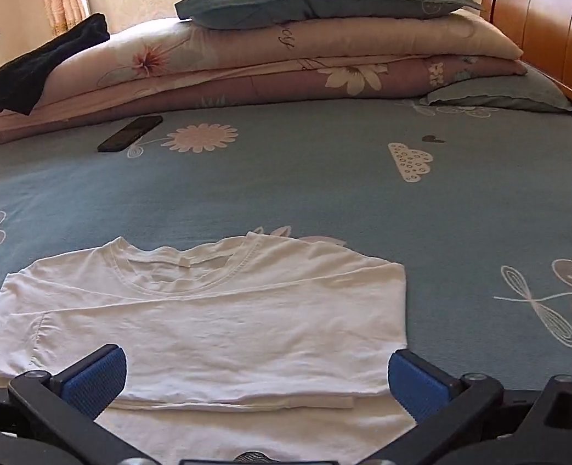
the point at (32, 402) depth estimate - 6.7 cm.
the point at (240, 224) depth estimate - 52.5 cm.
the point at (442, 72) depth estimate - 87.7 cm.
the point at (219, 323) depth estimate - 38.7 cm.
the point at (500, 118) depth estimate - 79.4 cm.
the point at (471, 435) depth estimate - 6.9 cm.
